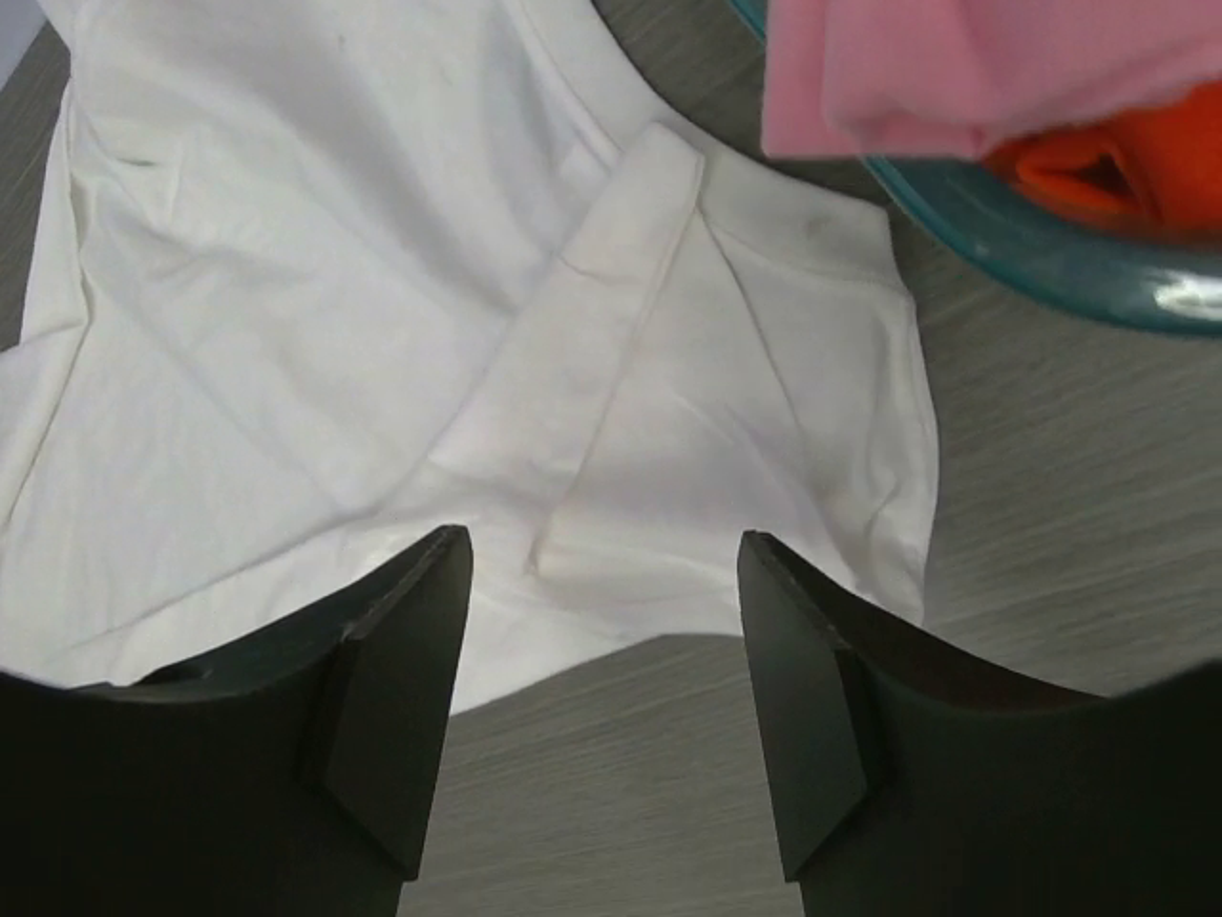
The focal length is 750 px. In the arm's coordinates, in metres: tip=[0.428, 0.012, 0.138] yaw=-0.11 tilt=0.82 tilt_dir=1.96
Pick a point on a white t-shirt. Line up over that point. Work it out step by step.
White t-shirt: at (392, 268)
Spot straight below the gripper: (766, 456)
Gap right in the image ≈ -0.155 m
Gap up in the image ≈ 0.064 m
Image right, in the arm's axes = (cos(yaw), sin(yaw)) = (cos(-0.11), sin(-0.11)) = (0.994, -0.110)
Image up, in the arm's axes = (-sin(yaw), cos(yaw)) = (0.110, 0.994)
Move = gap right * image right + gap up * image up = -0.155 * (0.994, -0.110) + 0.064 * (0.110, 0.994) = (-0.147, 0.081) m
Target = tip + move = (0.428, 0.012) + (-0.147, 0.081) = (0.281, 0.093) m
Distance to move = sqrt((-0.147)^2 + 0.081^2) = 0.168 m
Already lined up (within 0.02 m)? 0.168 >= 0.02, so no
